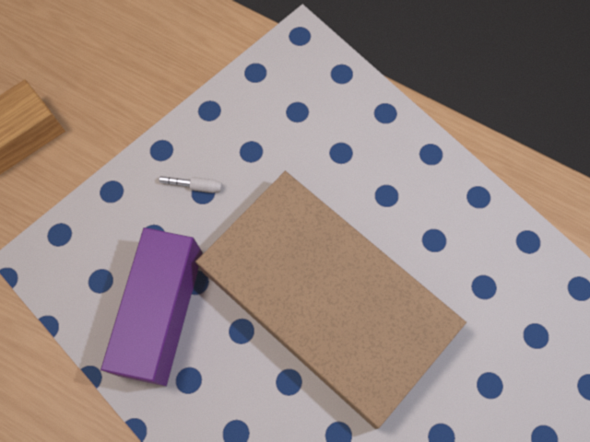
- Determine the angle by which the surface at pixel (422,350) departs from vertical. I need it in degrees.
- 90°.
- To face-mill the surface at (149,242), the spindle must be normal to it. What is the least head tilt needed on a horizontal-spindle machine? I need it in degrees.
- 90°.
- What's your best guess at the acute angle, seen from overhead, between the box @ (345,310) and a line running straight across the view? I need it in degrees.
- 42°.
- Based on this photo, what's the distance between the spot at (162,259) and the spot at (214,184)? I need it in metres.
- 0.094 m.
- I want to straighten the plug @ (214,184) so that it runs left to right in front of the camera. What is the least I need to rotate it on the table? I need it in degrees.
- 9°.
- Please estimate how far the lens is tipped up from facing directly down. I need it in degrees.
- 19°.
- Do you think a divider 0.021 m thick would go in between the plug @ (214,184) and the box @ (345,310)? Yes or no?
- Yes.
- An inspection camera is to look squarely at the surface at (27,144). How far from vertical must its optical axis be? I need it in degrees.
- 90°.
